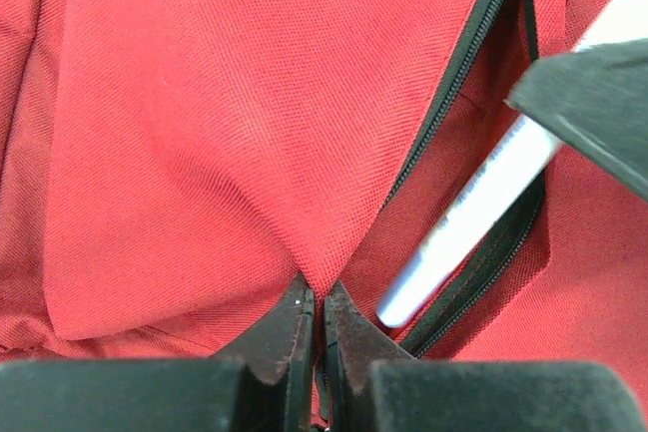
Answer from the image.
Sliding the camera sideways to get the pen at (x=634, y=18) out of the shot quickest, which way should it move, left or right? Left
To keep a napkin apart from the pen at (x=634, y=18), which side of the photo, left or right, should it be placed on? Left
